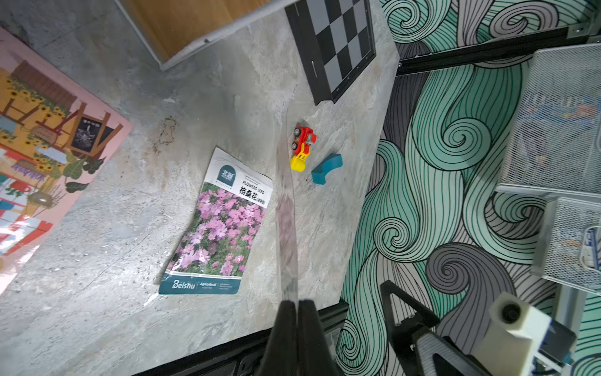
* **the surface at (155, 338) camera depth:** 251 mm
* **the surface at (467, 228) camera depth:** 528 mm
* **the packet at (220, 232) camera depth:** 294 mm
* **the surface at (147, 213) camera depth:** 226 mm
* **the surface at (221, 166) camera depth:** 282 mm
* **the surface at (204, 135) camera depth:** 259 mm
